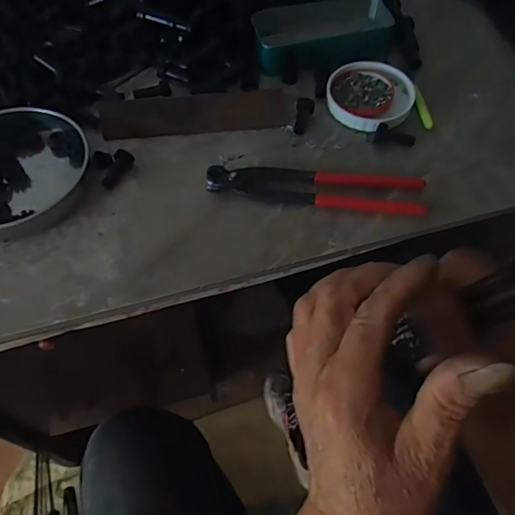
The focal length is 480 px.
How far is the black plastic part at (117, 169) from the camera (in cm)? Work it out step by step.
Opposite edges: (127, 151), (109, 189)
Real size across the view ~ 3.9 cm
Size in pixels = sqrt((127 - 109)**2 + (189 - 151)**2) = 42 px
Distance from the camera = focal length * real size / size in pixels = 480 * 3.9 / 42 = 44.6 cm
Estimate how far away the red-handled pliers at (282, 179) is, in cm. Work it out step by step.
Opposite edges: (207, 188), (426, 206)
Real size across the view ~ 19.9 cm
Size in pixels = sqrt((426 - 207)**2 + (206 - 188)**2) = 220 px
Distance from the camera = focal length * real size / size in pixels = 480 * 19.9 / 220 = 43.4 cm
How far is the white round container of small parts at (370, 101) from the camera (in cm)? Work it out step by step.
Opposite edges: (326, 96), (415, 96)
Real size across the view ~ 9.6 cm
Size in pixels = 415 - 326 = 89 px
Distance from the camera = focal length * real size / size in pixels = 480 * 9.6 / 89 = 51.8 cm
